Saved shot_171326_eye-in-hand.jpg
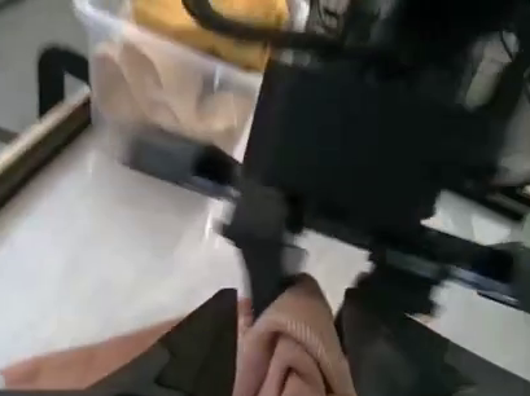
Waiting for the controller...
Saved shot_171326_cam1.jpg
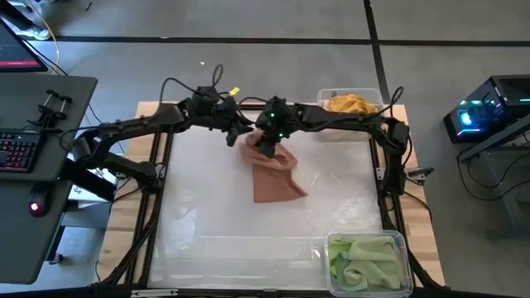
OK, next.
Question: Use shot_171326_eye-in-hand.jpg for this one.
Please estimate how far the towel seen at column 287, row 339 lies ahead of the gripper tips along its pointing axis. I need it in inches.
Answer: 1.3

